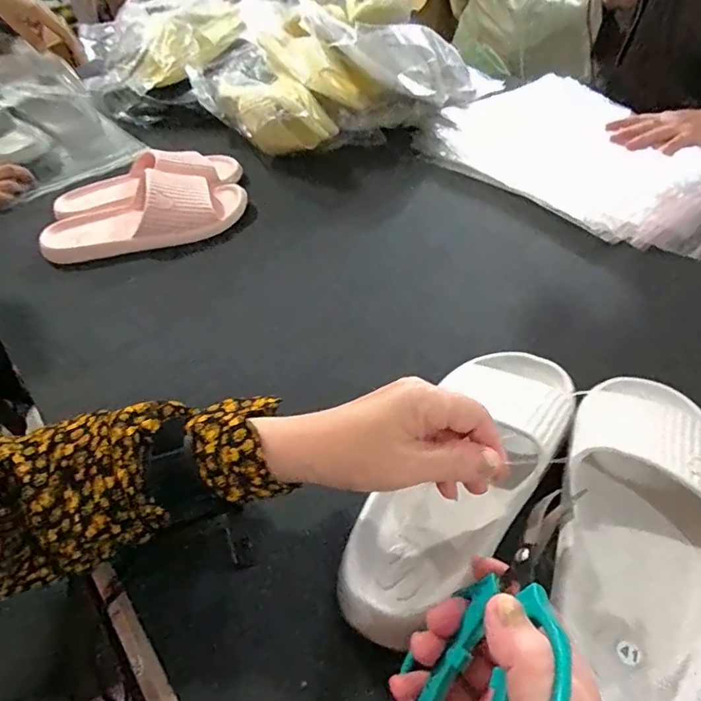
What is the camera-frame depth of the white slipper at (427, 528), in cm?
38.2
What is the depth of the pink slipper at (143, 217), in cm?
67.8
